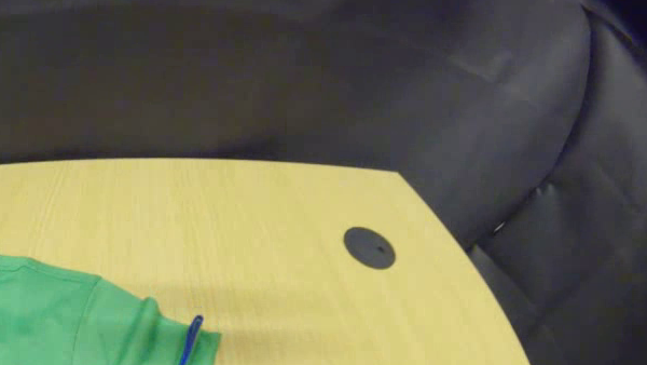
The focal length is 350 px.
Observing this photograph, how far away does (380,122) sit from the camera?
1.405 feet

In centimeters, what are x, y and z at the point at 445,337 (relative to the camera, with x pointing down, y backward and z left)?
(13.3, -25.7, -11.6)

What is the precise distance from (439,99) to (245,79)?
25.3 centimetres

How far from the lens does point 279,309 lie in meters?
0.221

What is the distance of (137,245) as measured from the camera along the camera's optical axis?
22.4cm

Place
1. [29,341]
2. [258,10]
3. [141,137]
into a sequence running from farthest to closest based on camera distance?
[141,137] → [258,10] → [29,341]

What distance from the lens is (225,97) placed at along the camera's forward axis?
33.3cm

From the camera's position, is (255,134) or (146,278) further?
(255,134)

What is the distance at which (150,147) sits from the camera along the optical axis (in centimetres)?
33.3

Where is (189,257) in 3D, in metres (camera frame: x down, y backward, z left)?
(0.061, -0.232, 0.097)

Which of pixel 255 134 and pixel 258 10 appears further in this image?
pixel 255 134

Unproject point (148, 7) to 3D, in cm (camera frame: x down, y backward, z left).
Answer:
(-18.2, -23.9, 12.4)

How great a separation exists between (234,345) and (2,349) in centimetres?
14.6

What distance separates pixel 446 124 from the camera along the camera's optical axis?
1.527 ft

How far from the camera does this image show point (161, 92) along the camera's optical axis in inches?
11.75

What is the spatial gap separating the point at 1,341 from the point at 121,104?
26.0cm

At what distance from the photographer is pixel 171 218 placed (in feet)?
0.864

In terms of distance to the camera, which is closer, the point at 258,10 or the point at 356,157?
the point at 258,10

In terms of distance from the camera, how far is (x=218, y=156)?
1.247 feet

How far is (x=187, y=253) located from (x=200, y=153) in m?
0.166

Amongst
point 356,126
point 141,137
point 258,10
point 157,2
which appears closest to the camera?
point 157,2

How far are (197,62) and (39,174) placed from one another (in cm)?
20.0

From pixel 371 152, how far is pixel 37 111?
39.2 cm
